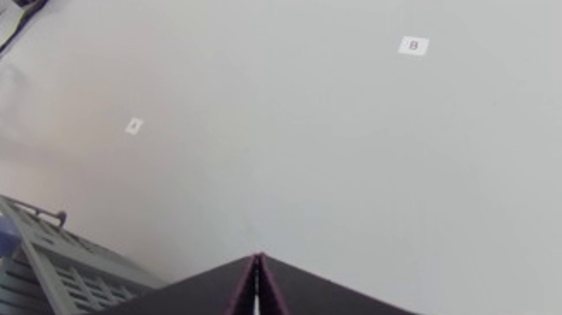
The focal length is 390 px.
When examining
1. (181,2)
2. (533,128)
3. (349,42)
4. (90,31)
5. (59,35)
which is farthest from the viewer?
(59,35)

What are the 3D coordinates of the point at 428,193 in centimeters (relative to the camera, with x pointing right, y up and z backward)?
(7.5, -1.8, -18.9)

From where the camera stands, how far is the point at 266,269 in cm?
8.6

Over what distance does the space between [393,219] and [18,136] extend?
0.492 meters

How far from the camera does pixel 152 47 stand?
14.79 inches

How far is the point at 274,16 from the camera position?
1.014 feet

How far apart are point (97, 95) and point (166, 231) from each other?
213 mm

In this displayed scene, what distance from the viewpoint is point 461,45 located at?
8.63 inches

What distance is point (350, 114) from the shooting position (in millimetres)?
232

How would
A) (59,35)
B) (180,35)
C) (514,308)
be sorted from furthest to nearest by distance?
(59,35) → (180,35) → (514,308)

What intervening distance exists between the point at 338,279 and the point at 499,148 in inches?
4.22

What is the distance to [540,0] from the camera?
206mm

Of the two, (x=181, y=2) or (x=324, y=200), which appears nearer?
(x=324, y=200)

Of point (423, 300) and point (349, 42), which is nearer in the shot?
point (423, 300)

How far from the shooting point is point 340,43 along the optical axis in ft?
0.861

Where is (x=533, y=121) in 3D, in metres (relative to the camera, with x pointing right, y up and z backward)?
(0.135, 0.020, -0.178)

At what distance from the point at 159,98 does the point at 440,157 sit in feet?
0.773

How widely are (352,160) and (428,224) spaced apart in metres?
0.057

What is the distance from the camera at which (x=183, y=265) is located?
0.233 m

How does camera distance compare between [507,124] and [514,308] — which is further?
[507,124]

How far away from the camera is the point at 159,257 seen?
245mm

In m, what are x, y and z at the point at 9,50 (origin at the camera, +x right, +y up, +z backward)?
(-0.610, 0.245, -0.708)

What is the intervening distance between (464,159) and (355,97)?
79 mm
